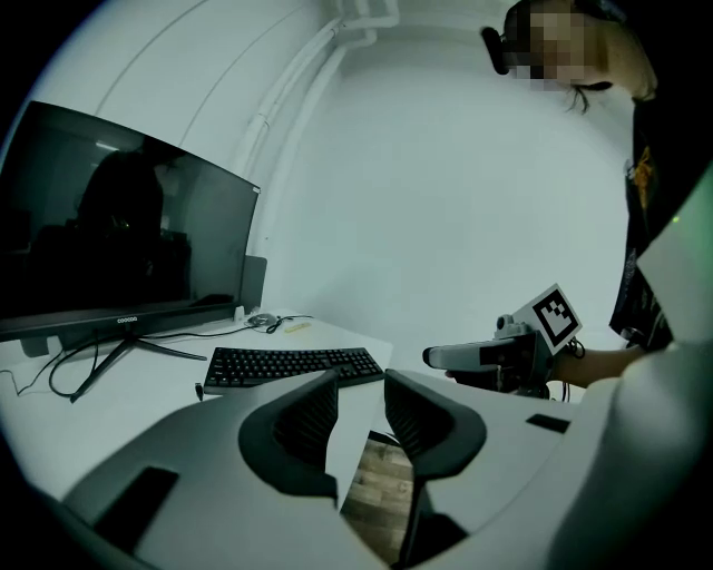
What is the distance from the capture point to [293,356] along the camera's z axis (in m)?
0.41

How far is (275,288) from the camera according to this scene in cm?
89.2

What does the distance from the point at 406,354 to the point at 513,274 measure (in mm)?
588

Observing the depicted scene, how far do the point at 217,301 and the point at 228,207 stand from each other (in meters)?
0.26

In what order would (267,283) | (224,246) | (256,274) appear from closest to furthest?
(224,246), (256,274), (267,283)

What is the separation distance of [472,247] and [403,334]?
47.8 centimetres

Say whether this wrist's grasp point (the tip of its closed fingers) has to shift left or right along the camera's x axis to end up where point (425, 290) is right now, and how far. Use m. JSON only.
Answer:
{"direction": "right", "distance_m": 0.272}

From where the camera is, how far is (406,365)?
0.72 m

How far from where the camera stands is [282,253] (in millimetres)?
877

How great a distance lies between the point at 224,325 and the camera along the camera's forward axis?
0.50 meters

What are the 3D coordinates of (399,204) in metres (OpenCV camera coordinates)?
(0.181, -0.369, 0.697)

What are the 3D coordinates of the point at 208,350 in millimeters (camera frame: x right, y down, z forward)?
(-410, 174, 355)

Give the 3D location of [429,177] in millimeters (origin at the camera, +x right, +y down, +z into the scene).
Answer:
(318, -492, 647)

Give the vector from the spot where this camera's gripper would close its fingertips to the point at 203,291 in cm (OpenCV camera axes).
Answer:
(-41.1, -4.2, 23.6)

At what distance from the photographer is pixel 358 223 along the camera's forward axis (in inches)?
29.99

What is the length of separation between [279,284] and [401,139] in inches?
39.82

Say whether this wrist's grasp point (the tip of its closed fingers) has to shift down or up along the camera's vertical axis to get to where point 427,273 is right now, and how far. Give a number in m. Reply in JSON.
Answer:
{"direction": "up", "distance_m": 0.110}

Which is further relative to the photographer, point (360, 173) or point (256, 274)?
point (360, 173)

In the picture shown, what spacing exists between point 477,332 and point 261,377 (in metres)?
0.79

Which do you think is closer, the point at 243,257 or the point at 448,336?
the point at 243,257

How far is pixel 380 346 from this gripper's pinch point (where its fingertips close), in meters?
0.61

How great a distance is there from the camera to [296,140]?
2.190ft

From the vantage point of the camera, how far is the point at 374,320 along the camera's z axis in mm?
759

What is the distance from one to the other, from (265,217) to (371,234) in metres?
0.48

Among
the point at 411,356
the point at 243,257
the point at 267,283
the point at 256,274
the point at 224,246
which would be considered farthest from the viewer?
the point at 267,283

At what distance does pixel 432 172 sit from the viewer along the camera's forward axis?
0.64m
